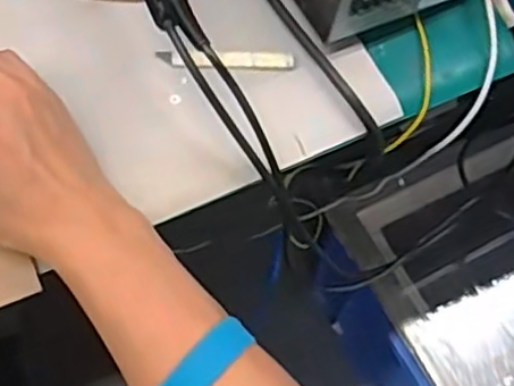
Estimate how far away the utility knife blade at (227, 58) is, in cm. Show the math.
Edges: (158, 58), (295, 63)
Actual size ≈ 8.5 cm
Apparent size = √((295 − 158)² + (63 − 58)²) = 137 px
Focal length ≈ 750 px
Depth = focal length × actual size / apparent size = 750 × 8.5 / 137 = 46.5 cm
